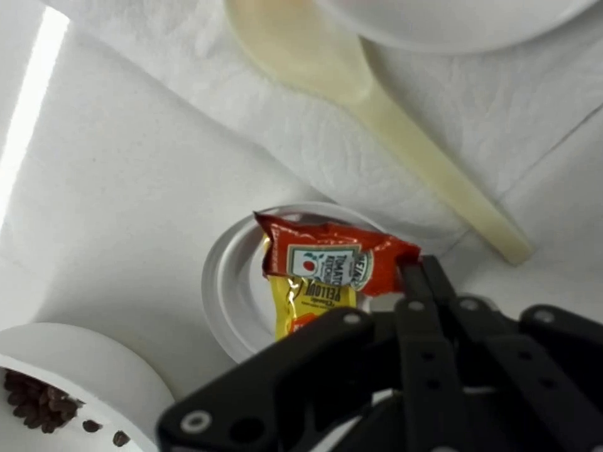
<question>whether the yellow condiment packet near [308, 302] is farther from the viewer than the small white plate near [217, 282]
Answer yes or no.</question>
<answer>No</answer>
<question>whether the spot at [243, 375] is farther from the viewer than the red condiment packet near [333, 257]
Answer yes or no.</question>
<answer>No</answer>
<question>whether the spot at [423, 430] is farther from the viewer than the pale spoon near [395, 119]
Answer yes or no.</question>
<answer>No</answer>
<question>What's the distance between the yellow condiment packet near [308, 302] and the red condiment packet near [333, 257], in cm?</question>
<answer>2.0 cm</answer>
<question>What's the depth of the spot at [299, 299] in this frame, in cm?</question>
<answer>16.9 cm</answer>
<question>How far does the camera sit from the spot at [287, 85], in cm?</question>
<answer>15.9 cm</answer>
